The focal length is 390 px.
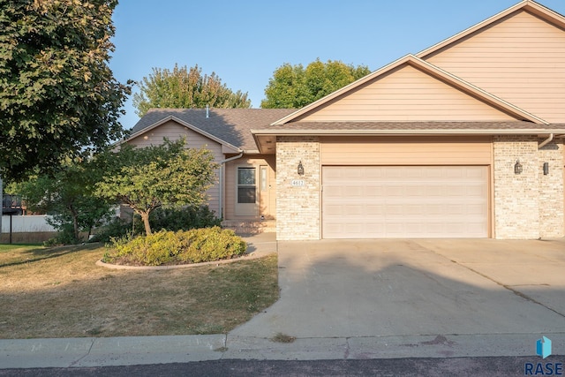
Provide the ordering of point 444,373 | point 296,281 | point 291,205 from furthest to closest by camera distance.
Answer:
1. point 291,205
2. point 296,281
3. point 444,373

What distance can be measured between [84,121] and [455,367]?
7152mm

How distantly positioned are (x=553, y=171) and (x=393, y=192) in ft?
17.4

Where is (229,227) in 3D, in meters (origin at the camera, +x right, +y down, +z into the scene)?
(-1.99, 1.47, 14.72)

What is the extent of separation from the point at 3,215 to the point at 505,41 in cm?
2719

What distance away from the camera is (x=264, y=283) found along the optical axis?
7.00 meters

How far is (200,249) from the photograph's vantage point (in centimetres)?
893

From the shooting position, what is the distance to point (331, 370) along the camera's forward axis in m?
3.95

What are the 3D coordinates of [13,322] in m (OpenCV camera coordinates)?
(-3.59, 1.79, 5.19)

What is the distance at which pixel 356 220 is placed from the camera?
1205 cm

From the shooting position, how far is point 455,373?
384cm

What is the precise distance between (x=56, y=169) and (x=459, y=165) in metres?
11.0

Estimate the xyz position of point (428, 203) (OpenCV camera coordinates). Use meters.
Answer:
(4.54, 0.47, 12.05)

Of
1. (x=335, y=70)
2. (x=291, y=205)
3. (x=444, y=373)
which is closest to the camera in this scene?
(x=444, y=373)

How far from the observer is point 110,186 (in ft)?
30.1

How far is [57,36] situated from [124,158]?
3667 mm

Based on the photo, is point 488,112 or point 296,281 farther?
point 488,112

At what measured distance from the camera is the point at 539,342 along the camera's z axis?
173 inches

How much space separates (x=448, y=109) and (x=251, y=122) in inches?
383

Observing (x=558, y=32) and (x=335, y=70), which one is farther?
(x=335, y=70)

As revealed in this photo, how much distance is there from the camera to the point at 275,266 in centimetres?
843

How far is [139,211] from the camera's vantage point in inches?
405

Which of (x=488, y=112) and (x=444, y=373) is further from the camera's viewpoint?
(x=488, y=112)
